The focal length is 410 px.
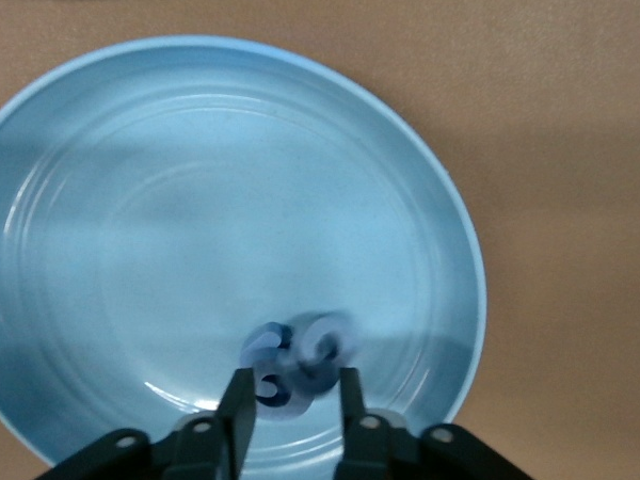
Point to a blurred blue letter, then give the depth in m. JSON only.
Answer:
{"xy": [300, 360], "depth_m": 0.167}

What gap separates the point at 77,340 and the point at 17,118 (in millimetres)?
94

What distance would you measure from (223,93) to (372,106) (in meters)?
0.05

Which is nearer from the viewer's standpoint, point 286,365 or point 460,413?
point 286,365

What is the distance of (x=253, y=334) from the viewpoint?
174 millimetres

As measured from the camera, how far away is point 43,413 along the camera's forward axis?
0.17 m

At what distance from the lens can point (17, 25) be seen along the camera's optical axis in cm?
14.8

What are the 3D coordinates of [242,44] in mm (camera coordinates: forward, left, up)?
(122, 23, 58)

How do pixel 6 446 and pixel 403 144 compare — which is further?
pixel 6 446

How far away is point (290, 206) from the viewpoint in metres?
0.16

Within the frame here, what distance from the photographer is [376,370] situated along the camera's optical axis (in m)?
0.18

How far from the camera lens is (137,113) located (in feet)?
0.48

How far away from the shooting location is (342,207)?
157 mm

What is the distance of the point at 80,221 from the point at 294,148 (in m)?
0.09

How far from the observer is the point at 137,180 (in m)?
0.16

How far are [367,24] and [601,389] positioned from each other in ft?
0.61

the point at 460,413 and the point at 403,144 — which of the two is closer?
the point at 403,144

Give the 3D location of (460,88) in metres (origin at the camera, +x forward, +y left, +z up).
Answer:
(0.150, -0.051, 0.056)
